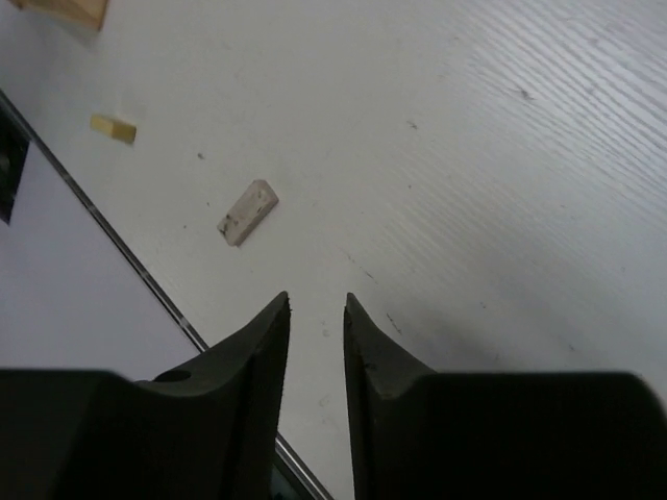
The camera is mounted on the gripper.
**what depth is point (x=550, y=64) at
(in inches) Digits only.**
8.2

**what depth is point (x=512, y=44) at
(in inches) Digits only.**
8.4

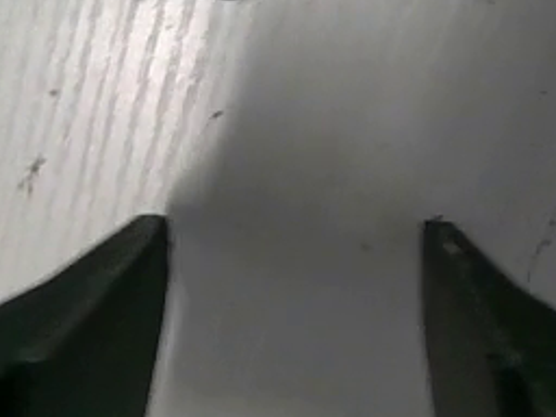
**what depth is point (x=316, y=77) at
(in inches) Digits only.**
5.7

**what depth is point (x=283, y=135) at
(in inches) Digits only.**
5.9

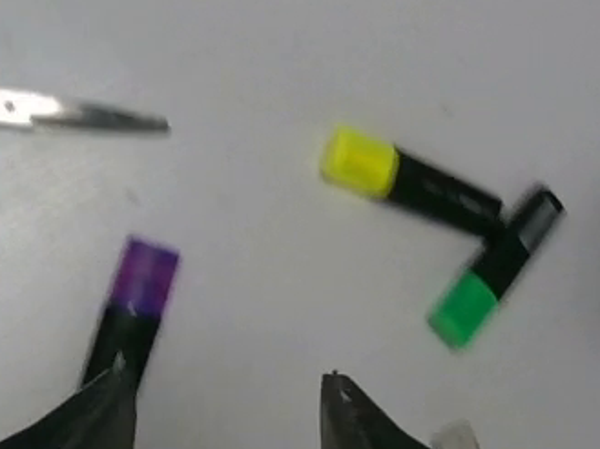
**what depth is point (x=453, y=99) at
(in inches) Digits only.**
16.1

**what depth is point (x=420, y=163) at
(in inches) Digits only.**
14.9

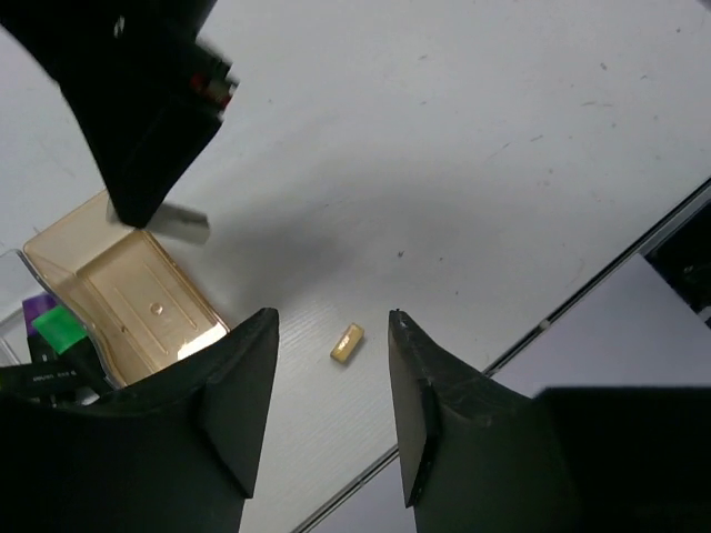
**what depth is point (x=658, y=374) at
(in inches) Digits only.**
15.2

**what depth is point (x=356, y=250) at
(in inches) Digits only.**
16.1

